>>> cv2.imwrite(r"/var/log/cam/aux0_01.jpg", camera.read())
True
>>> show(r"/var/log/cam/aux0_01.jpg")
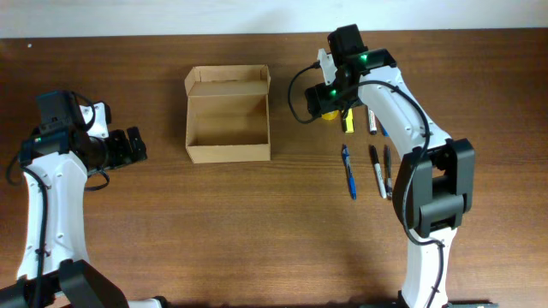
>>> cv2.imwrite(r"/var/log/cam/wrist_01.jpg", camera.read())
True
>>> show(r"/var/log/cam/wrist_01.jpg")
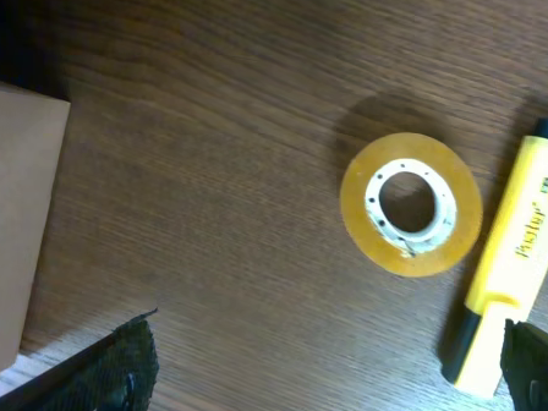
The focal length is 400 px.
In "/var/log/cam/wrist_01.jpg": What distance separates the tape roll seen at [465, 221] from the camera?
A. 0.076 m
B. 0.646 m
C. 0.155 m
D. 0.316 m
C. 0.155 m
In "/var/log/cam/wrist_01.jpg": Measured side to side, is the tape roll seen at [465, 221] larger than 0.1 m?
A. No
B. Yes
A. No
